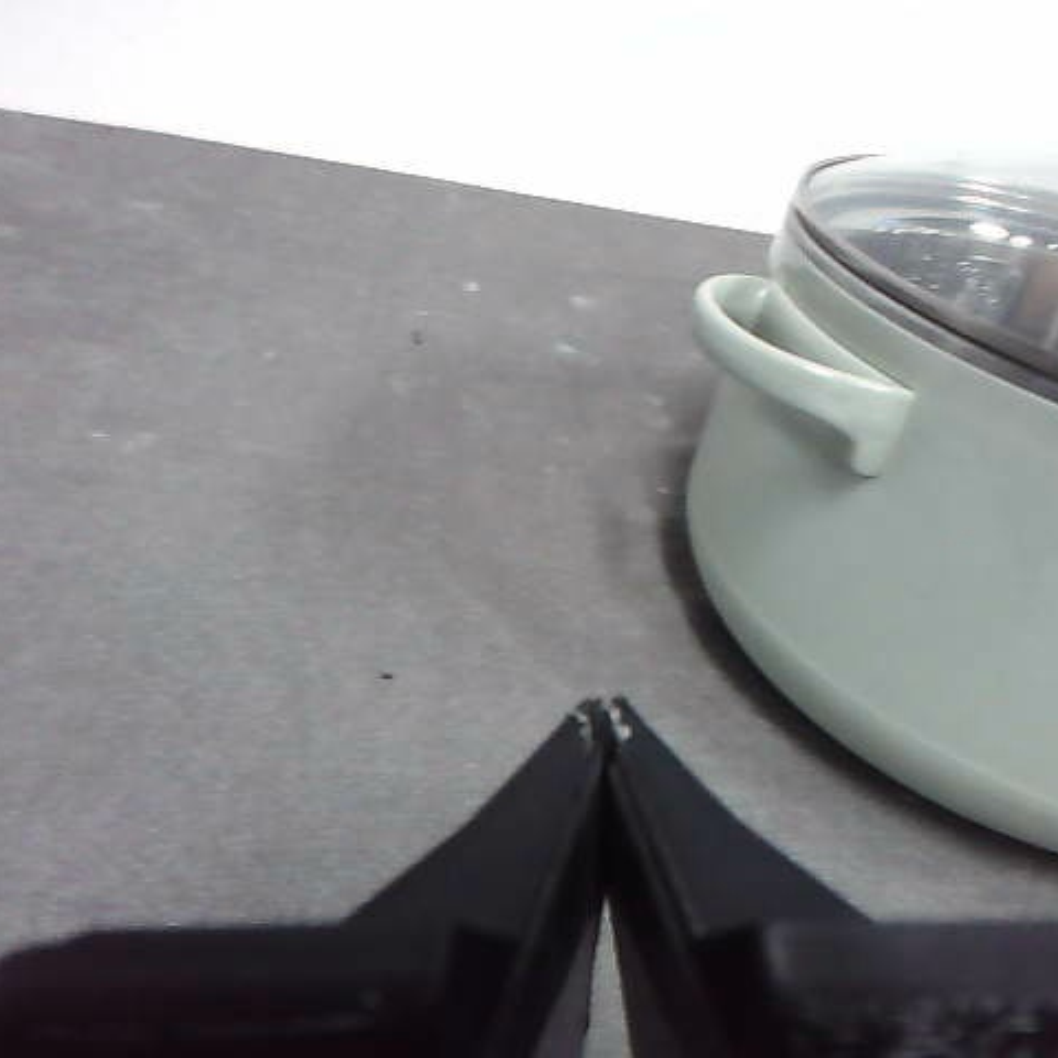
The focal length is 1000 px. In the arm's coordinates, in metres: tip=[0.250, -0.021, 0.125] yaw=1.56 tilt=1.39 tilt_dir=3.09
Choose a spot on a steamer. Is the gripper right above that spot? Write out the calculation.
Steamer: at (1006, 620)
Where the gripper would land: below the image
Gap right in the image ≈ 0.106 m
Gap up in the image ≈ 0.095 m
Image right, in the arm's axes = (cos(yaw), sin(yaw)) = (cos(1.56), sin(1.56)) = (0.011, 1.000)
Image up, in the arm's axes = (-sin(yaw), cos(yaw)) = (-1.000, 0.011)
Move = gap right × image right + gap up × image up = 0.106 × (0.011, 1.000) + 0.095 × (-1.000, 0.011) = (-0.094, 0.107) m
Target = tip + move = (0.250, -0.021) + (-0.094, 0.107) = (0.156, 0.086) m
Length of the move = √((-0.094)² + 0.107²) = 0.142 m
Lined up (within 0.02 m)? 0.142 ≥ 0.02, so no
